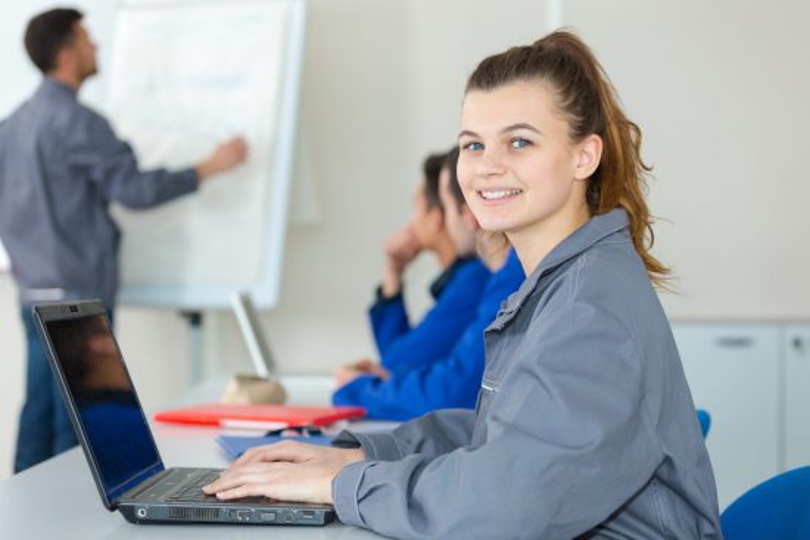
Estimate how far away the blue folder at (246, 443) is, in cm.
169.6
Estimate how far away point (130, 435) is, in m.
1.29
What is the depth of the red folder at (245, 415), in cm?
199.8
